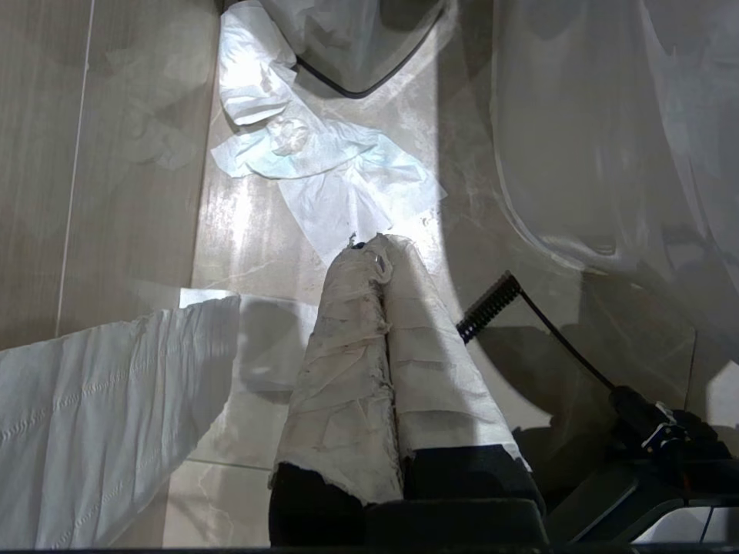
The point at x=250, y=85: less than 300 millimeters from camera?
no
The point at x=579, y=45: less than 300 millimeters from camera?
no
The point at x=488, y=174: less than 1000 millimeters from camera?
yes
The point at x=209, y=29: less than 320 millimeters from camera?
no
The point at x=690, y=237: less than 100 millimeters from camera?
no
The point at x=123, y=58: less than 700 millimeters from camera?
yes
